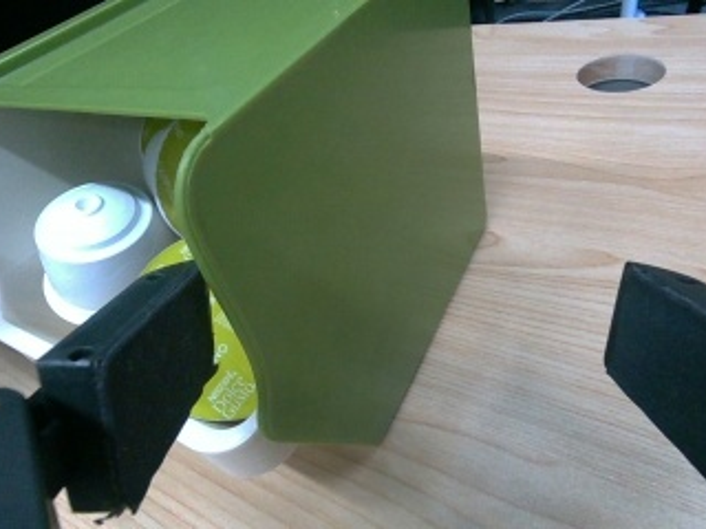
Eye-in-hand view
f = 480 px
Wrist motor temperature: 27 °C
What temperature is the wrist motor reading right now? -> The wrist motor is reading 27 °C.
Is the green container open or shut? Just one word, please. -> Open
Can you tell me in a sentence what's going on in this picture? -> A green container holding white coffee capsules with yellow-green lids sits tilted on a light wooden table, with black gripper fingers on either side.
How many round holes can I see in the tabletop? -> There is one round hole in the tabletop.
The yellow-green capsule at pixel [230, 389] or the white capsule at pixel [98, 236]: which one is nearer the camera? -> The yellow-green capsule
